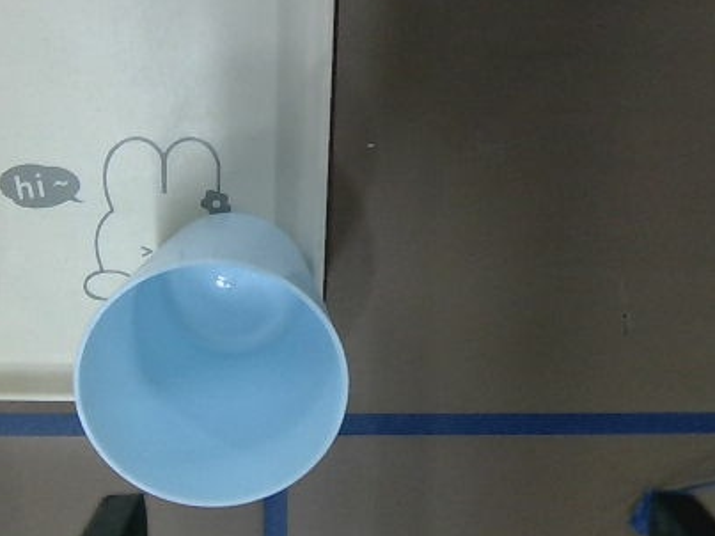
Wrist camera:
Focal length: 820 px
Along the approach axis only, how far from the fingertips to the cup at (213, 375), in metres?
0.134 metres.
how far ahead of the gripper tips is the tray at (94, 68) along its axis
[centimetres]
13.7 centimetres.
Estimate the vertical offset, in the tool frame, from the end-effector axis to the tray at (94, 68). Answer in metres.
0.093 metres up.
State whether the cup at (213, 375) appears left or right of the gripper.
Left.
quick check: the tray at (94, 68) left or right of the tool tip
Left.
